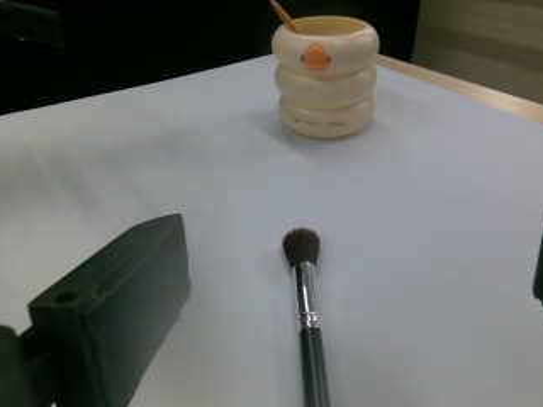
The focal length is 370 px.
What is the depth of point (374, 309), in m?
0.212
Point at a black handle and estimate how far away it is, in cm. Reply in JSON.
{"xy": [309, 334], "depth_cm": 18.8}
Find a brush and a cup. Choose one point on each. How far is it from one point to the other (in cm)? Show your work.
Brush: at (301, 243), depth ≈ 23.6 cm
Cup: at (324, 75), depth ≈ 32.8 cm
Difference across the image ≈ 14.1 cm
Depth difference = 32.8 − 23.6 = 9.2 cm
Distance = √(difference across the image² + depth difference²) = √(14.1² + 9.2²) = 16.8 cm
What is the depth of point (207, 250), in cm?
25.3
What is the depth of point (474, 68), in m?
1.518
